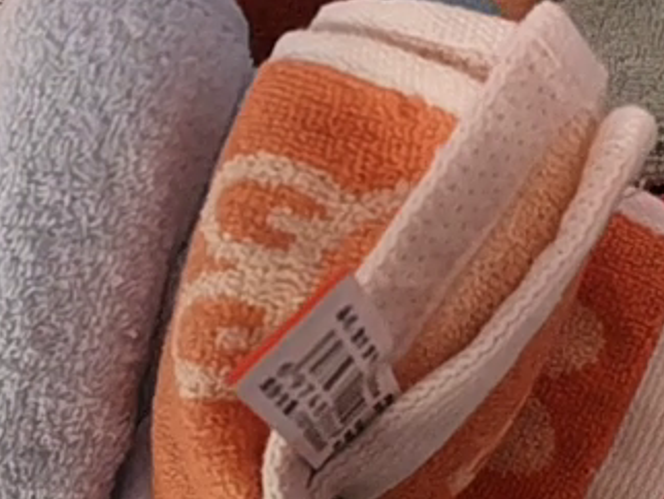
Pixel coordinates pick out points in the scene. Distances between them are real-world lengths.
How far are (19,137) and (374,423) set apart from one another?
0.08 meters

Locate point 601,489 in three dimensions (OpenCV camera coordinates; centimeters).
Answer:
(4.3, 3.9, 10.3)

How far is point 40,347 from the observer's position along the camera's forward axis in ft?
0.35

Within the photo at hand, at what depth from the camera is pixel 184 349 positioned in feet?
0.31

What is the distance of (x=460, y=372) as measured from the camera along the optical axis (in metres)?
0.09

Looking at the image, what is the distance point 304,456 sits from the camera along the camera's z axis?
0.266 feet

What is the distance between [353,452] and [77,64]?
0.08 m

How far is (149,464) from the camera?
11.7cm

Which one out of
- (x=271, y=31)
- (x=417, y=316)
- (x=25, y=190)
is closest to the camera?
(x=417, y=316)

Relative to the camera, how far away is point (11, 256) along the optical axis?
0.355 feet

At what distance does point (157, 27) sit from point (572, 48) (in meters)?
0.07

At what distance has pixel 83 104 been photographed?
11.2cm

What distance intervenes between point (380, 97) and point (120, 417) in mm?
68

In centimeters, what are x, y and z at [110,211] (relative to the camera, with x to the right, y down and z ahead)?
(-3.7, -0.6, 11.4)

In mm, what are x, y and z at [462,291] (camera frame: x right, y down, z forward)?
(17, 6, 91)

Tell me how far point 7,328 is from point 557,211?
8.7 centimetres

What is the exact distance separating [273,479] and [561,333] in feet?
0.17

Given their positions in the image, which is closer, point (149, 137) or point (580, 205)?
point (580, 205)

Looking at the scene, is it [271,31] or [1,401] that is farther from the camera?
[271,31]

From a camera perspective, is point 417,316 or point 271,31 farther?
point 271,31

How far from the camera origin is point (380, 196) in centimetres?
9.6

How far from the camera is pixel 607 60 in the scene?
0.14m

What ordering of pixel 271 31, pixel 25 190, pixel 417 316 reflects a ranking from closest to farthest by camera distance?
pixel 417 316
pixel 25 190
pixel 271 31
